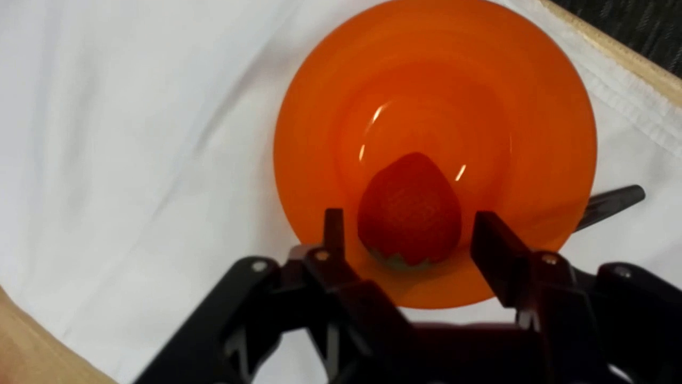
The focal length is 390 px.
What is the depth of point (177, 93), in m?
0.211
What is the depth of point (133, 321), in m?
0.234
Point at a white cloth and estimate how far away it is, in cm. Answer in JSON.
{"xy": [145, 81], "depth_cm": 21.3}
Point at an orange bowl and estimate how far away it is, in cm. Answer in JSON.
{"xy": [439, 79], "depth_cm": 17.1}
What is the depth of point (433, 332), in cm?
8.8
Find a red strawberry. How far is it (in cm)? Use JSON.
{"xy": [408, 211], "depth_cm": 16.2}
